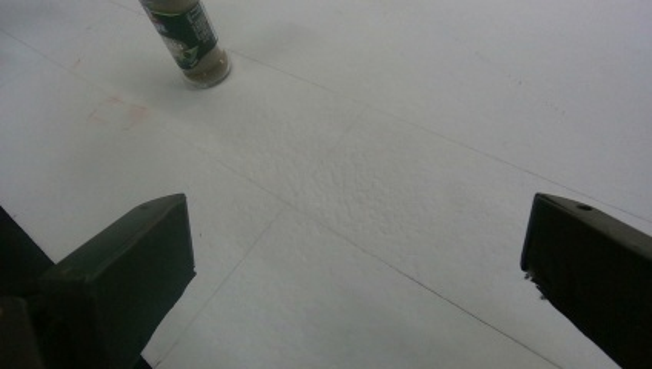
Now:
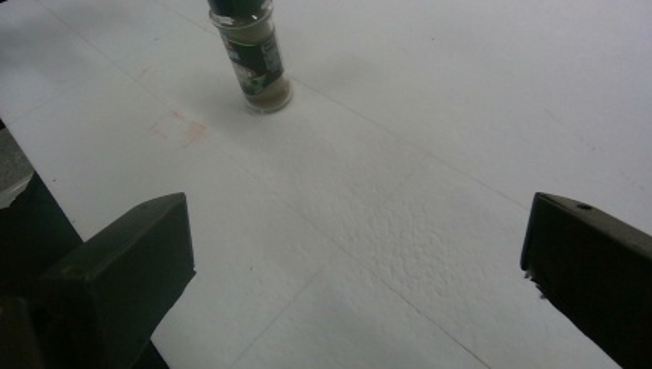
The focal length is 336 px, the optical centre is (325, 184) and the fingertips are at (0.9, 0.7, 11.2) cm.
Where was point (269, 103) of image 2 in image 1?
[208, 77]
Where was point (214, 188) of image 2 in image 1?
[159, 165]
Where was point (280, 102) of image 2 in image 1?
[219, 74]
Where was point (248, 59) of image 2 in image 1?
[175, 30]
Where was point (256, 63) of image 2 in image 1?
[185, 34]
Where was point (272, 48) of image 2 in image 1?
[200, 17]
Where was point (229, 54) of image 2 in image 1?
[156, 27]
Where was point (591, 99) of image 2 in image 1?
[516, 38]
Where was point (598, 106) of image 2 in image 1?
[523, 44]
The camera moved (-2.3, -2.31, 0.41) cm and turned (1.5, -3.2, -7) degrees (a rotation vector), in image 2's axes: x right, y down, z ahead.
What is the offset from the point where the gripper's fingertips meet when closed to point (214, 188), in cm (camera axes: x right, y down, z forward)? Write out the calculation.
In image 1: (159, 165)
Lens distortion: small
With the camera's turn undone = (159, 165) rotated by (-1.5, 3.2, 7) degrees = (185, 156)
Shift in y = 156 - 188 = -32 px
Pixels from centre = 156 - 184 = -28 px
Depth = (focal length * move down - pixels from centre * move ahead) / shift = (336 * (-2.31) - (-28) * 0.41) / (-32) = (-776.16 - (-11.48)) / (-32) = -764.68 / (-32) = 23.9 cm
Right of the camera = (x - centre x) * depth / focal length = (214 - 325) * 23.9 / 336 = -7.9 cm
Down from the camera = (y - centre y) * depth / focal length = (188 - 184) * 23.9 / 336 = 0.3 cm
Offset = (right, down, depth) - fingertips = (-7.9, 0.3, 23.9) - (0.9, 0.7, 11.2) = (-8.8, -0.4, 12.7) cm
Would the fingertips close on that exact spot? no
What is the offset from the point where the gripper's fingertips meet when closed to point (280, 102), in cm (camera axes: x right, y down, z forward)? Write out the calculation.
In image 1: (219, 74)
Lens distortion: small
With the camera's turn undone = (219, 74) rotated by (-1.5, 3.2, 7) degrees = (253, 75)
Shift in x = 253 - 280 = -27 px
Pixels from centre = 253 - 325 = -72 px
Depth = (focal length * move right - pixels from centre * move ahead) / shift = (336 * (-2.3) - (-72) * 0.41) / (-27) = (-772.8 - (-29.52)) / (-27) = -743.28 / (-27) = 27.5 cm
Right of the camera = (x - centre x) * depth / focal length = (280 - 325) * 27.5 / 336 = -3.7 cm
Down from the camera = (y - centre y) * depth / focal length = (102 - 184) * 27.5 / 336 = -6.7 cm
Offset = (right, down, depth) - fingertips = (-3.7, -6.7, 27.5) - (0.9, 0.7, 11.2) = (-4.6, -7.4, 16.3) cm
Would the fingertips close on that exact spot? no
